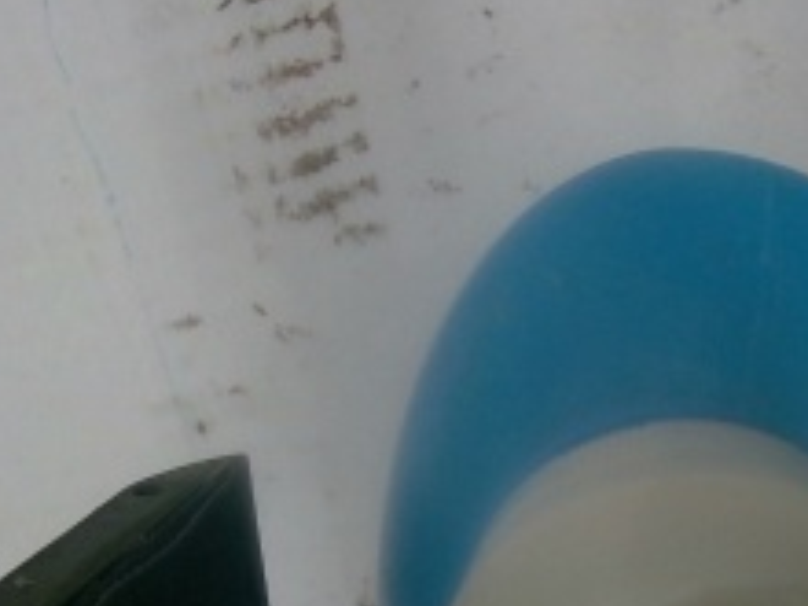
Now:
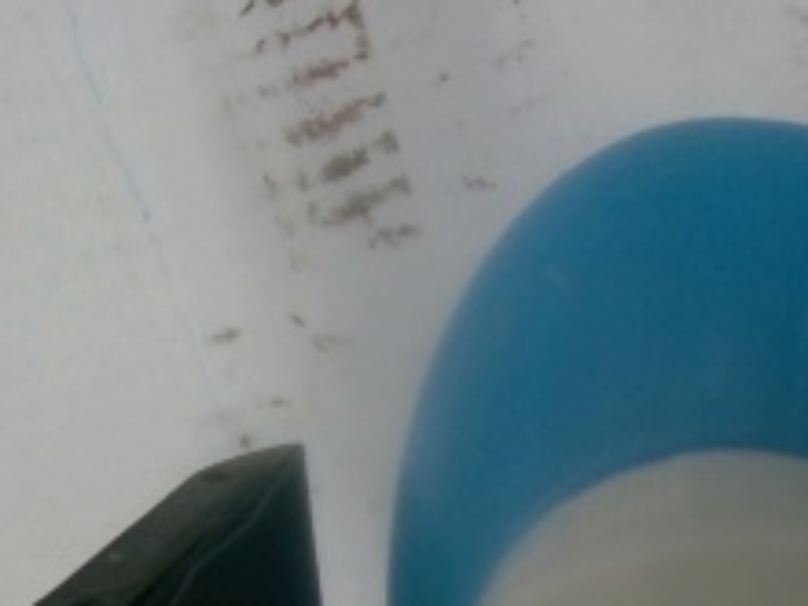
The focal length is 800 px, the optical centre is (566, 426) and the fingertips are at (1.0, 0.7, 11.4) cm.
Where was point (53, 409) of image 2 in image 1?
[3, 388]
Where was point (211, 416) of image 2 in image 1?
[167, 402]
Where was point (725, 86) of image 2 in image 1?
[683, 110]
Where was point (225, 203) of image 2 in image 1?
[193, 192]
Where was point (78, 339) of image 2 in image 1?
[34, 319]
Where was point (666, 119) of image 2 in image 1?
[631, 140]
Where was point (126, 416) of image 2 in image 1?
[80, 398]
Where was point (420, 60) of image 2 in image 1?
[393, 66]
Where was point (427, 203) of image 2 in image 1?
[394, 203]
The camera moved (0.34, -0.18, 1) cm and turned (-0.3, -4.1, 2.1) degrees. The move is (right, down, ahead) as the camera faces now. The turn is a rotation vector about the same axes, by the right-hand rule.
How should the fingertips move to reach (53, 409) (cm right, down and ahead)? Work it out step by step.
Match in image 1: (3, 388)
Lens distortion: small
Without the rotation = (3, 388) rotated by (0.3, 4.1, -2.1) degrees = (84, 404)
Parallax in x = 84 − 53 = 31 px
Pixels from centre = 84 − 566 = -482 px
Depth = (focal length × move right − pixels from centre × move ahead) / parallax = (800 × 0.34 − (-482) × 1) / 31 = (272 − (-482)) / 31 = 754 / 31 = 24.3 cm
Right of the camera = (x − centre x) × depth / focal length = (53 − 566) × 24.3 / 800 = -15.6 cm
Down from the camera = (y − centre y) × depth / focal length = (409 − 426) × 24.3 / 800 = -0.5 cm
Offset = (right, down, depth) − fingertips = (-15.6, -0.5, 24.3) − (1.0, 0.7, 11.4) = (-16.6, -1.2, 12.9) cm
Between the fingers? no
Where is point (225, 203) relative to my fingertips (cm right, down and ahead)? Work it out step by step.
Match in image 1: (193, 192)
Lens distortion: small
Without the rotation = (193, 192) rotated by (0.3, 4.1, -2.1) degrees = (252, 207)
Parallax in x = 252 − 225 = 27 px
Pixels from centre = 252 − 566 = -314 px
Depth = (focal length × move right − pixels from centre × move ahead) / parallax = (800 × 0.34 − (-314) × 1) / 27 = (272 − (-314)) / 27 = 586 / 27 = 21.7 cm
Right of the camera = (x − centre x) × depth / focal length = (225 − 566) × 21.7 / 800 = -9.2 cm
Down from the camera = (y − centre y) × depth / focal length = (203 − 426) × 21.7 / 800 = -6.0 cm
Offset = (right, down, depth) − fingertips = (-9.2, -6.0, 21.7) − (1.0, 0.7, 11.4) = (-10.2, -6.7, 10.3) cm
Between the fingers? no
